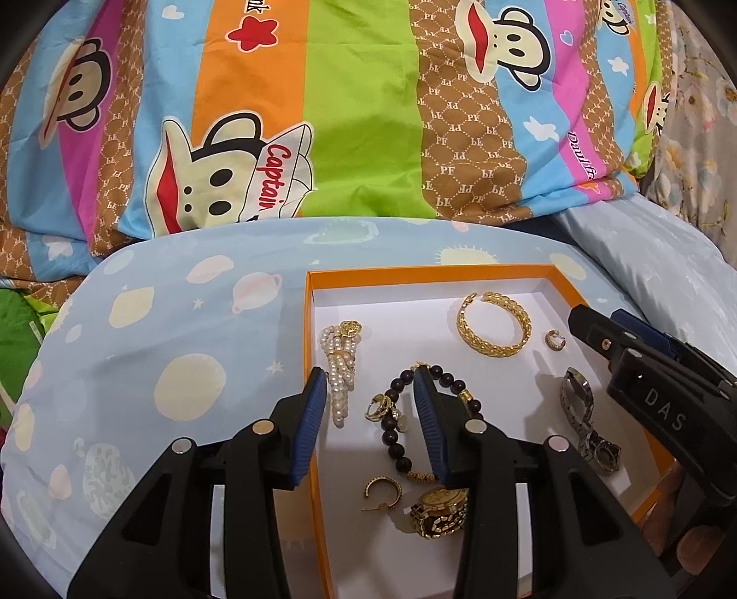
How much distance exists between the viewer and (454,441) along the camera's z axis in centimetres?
7.3

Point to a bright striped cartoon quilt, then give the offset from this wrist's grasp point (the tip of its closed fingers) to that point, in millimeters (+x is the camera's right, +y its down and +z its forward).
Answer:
(322, 115), offset (-53, -246, 145)

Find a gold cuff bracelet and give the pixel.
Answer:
(493, 330)

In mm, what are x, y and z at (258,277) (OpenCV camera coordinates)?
(-89, -18, 216)

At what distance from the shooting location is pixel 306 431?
8.1 centimetres

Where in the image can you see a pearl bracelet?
(338, 373)

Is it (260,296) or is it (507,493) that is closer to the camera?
(507,493)

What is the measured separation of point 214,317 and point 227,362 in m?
0.04

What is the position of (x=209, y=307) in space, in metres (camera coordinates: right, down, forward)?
(-0.120, 0.006, 0.189)

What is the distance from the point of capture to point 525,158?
0.31m

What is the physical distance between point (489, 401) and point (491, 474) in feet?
0.35

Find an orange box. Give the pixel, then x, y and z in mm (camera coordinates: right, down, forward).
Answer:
[309,323], at (-34, 14, 161)

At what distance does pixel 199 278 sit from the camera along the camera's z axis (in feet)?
0.69

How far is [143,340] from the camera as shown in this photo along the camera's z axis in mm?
160

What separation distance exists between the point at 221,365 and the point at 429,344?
0.13m

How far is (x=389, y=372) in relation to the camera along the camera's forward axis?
16.4cm

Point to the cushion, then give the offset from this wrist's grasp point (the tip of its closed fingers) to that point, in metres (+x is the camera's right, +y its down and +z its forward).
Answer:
[184, 369], offset (-0.118, 0.010, 0.019)

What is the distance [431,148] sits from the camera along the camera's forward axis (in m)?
0.32

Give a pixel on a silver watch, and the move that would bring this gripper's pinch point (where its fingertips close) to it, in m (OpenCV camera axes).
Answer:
(585, 419), offset (0.135, 0.041, -0.004)

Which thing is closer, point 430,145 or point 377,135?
point 377,135

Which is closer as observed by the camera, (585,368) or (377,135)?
(585,368)

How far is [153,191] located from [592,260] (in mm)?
570

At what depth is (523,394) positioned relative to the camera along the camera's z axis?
154 millimetres
